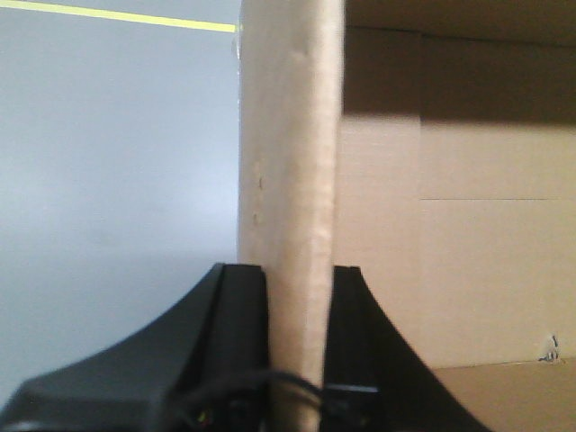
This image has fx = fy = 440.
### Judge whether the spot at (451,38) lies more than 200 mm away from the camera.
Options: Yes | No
Yes

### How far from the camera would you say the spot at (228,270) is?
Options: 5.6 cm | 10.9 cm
10.9 cm

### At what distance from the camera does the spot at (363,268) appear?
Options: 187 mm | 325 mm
325 mm

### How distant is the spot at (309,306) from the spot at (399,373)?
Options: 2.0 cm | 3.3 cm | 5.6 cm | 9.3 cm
2.0 cm

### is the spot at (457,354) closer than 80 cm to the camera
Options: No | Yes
Yes

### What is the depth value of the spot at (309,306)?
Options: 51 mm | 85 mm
85 mm

